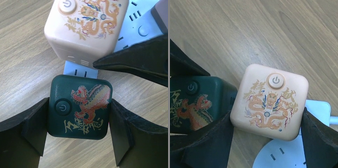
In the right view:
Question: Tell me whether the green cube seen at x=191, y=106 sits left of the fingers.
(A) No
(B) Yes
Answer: B

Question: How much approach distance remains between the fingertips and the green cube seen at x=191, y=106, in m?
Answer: 0.007 meters

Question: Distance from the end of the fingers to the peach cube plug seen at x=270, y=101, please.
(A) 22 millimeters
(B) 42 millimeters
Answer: A

